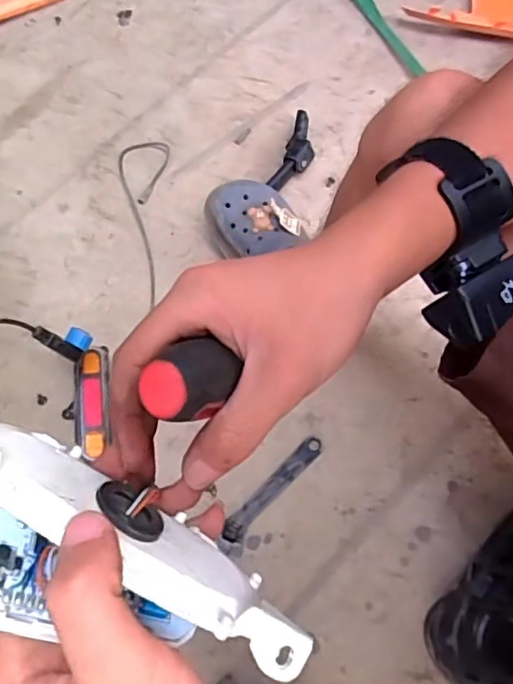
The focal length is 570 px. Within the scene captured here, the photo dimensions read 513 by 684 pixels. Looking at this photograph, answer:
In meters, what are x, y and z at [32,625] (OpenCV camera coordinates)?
(-0.076, 0.093, 0.203)

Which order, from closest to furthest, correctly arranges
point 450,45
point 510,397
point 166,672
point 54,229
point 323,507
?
point 166,672, point 510,397, point 323,507, point 54,229, point 450,45

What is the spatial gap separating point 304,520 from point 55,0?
105.8cm

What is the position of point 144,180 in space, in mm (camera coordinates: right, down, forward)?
(-181, -261, 876)

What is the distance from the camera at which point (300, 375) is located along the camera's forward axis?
23.7cm

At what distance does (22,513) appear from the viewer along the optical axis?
0.654 ft

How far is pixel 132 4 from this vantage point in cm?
104.8

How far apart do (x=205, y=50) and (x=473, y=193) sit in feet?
2.954

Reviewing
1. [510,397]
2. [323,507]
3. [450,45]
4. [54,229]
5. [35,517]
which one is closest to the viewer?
[35,517]

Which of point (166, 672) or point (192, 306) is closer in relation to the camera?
point (166, 672)

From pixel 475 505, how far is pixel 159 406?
0.601 metres

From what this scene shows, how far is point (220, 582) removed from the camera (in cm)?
23.1

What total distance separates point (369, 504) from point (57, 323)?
47.3cm

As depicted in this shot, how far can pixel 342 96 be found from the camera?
0.958 meters

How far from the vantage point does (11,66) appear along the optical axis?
0.987m

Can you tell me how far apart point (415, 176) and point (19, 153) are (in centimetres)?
83.0

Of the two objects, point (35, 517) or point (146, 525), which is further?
point (146, 525)

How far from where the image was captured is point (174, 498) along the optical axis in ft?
0.845

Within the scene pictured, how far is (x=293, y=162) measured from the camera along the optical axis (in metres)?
0.859

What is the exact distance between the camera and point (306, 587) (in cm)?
68.5

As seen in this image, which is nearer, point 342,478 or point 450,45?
point 342,478

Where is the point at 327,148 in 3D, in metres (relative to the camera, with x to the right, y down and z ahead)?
(0.118, -0.324, 0.915)

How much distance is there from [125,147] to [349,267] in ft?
2.499
